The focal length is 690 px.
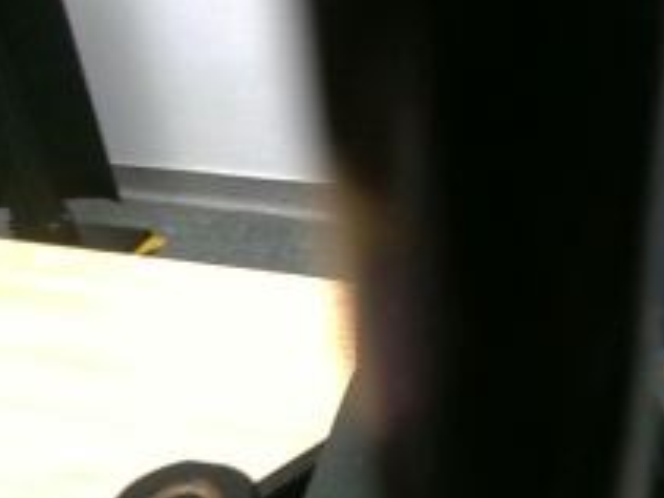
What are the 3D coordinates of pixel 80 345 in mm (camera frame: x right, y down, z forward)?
(-141, 55, 423)

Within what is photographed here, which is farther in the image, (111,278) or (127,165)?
(127,165)

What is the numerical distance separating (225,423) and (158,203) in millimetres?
1534

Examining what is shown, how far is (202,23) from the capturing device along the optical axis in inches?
60.60

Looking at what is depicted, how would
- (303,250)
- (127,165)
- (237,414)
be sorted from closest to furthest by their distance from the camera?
(237,414) → (303,250) → (127,165)

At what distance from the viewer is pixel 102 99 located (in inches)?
68.99

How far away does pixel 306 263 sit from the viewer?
4.928 ft

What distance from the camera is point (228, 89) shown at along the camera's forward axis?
161.4 cm

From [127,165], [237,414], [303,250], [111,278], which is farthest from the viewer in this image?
[127,165]

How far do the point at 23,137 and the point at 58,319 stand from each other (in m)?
1.20

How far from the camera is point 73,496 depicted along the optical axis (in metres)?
0.33

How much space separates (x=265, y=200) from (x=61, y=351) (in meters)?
1.32

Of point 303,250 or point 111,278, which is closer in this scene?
point 111,278

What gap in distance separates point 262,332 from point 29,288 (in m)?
0.17

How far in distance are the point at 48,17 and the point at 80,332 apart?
1163mm

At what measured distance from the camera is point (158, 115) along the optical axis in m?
1.73

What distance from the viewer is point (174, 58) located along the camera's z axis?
1.62m

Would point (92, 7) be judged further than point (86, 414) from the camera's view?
Yes

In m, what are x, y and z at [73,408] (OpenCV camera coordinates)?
(-0.130, 0.081, 0.380)

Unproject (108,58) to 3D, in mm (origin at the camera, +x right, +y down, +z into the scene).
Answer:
(-510, -446, 1679)

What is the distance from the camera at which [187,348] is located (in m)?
0.41

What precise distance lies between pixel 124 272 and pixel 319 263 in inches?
40.09

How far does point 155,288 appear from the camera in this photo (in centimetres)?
46.2
